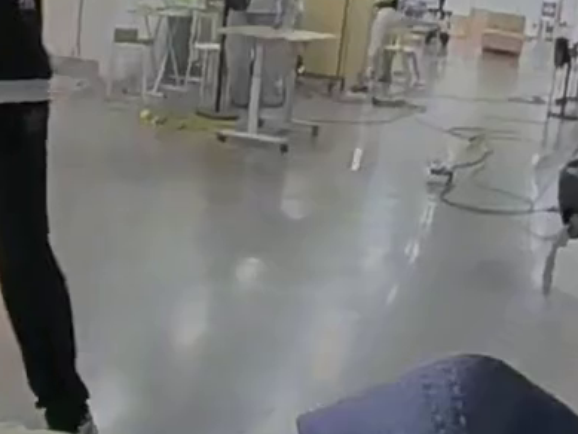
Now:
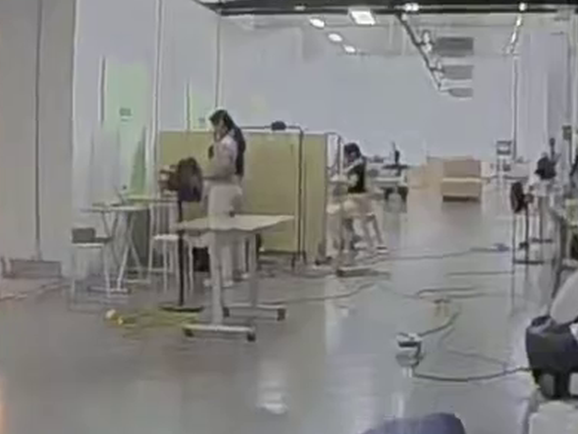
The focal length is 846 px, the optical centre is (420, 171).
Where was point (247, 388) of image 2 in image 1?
[273, 196]
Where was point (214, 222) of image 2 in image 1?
[260, 29]
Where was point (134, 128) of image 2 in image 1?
out of view
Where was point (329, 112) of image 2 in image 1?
out of view
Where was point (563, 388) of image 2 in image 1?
out of view
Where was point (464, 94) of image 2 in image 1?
out of view
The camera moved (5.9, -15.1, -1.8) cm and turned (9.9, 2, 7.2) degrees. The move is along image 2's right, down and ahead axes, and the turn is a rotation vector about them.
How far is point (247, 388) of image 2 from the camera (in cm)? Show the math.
Match in image 1: (273, 196)
Lens distortion: too large to triangulate
Estimated depth ≈ 421.8 cm
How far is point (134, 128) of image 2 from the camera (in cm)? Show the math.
Match in image 1: out of view, so can't triangulate
Estimated depth ≈ 730.8 cm
